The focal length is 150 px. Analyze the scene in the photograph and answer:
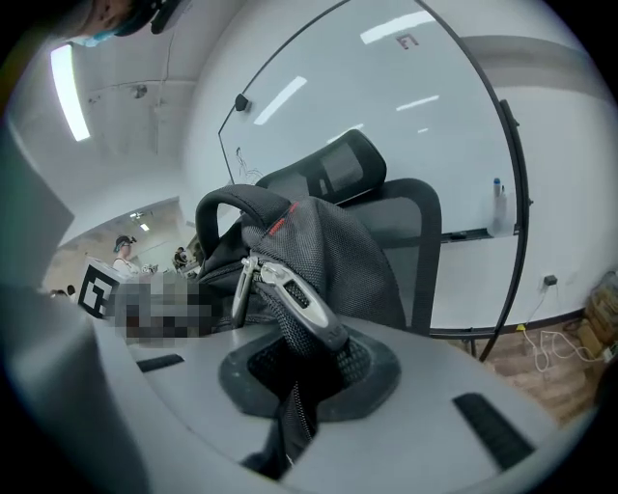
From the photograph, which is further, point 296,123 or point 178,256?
point 178,256

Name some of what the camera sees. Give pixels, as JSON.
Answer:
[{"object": "grey metal clip", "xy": [295, 299]}]

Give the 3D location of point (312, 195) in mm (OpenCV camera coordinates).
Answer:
(0, -126, 371)

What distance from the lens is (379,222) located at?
0.316 m

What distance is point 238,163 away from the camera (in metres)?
0.732

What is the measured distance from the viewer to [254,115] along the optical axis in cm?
52.7

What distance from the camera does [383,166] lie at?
0.244 m

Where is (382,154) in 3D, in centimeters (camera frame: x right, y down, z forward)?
(19.2, -24.1, 33.9)

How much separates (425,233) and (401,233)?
0.052 metres

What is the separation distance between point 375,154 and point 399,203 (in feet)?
0.371

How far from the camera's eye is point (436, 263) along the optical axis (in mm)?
250

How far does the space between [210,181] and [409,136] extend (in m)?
1.722

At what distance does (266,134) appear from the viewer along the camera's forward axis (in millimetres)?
534

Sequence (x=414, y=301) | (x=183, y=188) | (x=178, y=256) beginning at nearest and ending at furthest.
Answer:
(x=414, y=301) < (x=183, y=188) < (x=178, y=256)

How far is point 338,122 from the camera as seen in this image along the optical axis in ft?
1.197

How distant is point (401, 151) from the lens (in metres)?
0.309

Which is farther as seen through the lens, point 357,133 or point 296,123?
point 296,123

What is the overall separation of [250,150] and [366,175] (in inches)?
25.27
